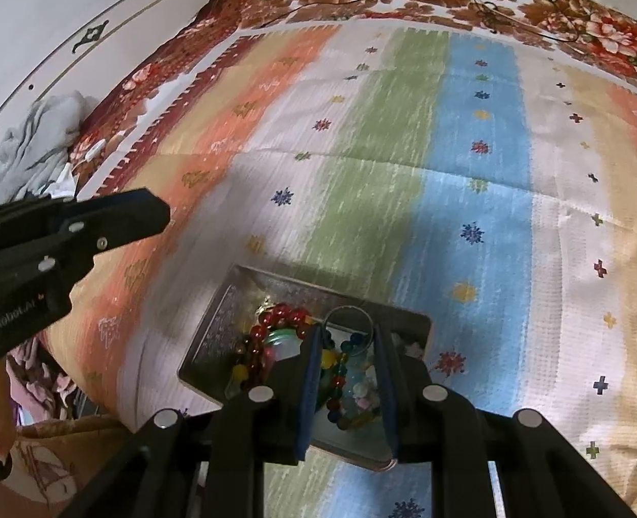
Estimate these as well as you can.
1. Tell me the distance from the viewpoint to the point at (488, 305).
The distance between the lens and the point at (488, 305) is 22.0 cm.
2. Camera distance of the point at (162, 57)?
The point at (162, 57) lies at roughly 65.3 cm from the camera.
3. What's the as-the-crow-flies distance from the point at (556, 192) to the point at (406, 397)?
The segment joining the point at (556, 192) and the point at (406, 397) has a length of 30.0 cm.
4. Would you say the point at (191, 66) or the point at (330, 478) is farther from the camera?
Between the point at (191, 66) and the point at (330, 478), the one lying at greater depth is the point at (191, 66).
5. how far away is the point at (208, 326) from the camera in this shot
The z-distance from the camera to the point at (208, 326) is 20.3 cm.
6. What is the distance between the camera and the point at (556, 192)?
The point at (556, 192) lies at roughly 25.0 cm from the camera.
